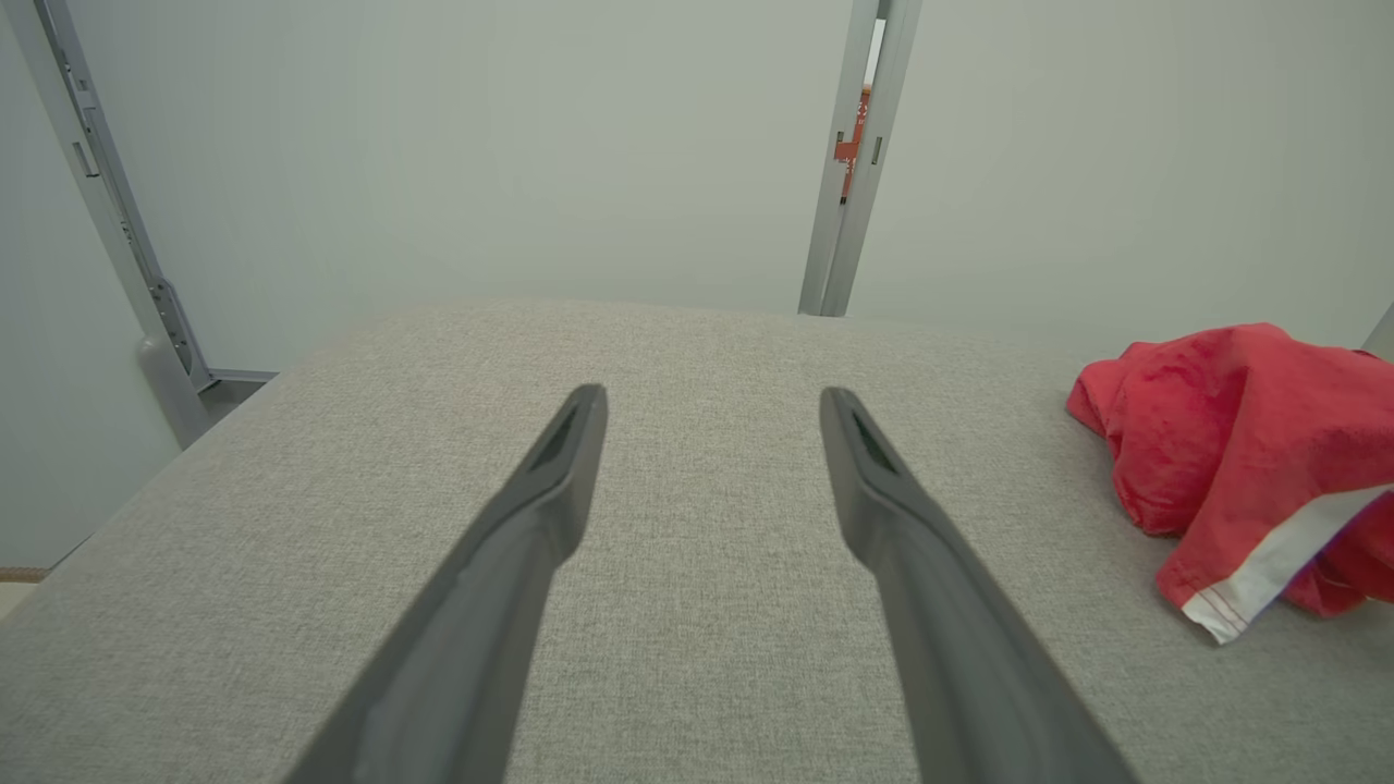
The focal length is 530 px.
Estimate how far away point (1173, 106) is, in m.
0.674
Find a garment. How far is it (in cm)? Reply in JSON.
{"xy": [1242, 456], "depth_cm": 21.6}
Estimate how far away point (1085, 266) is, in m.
0.788
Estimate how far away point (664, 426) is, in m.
0.320
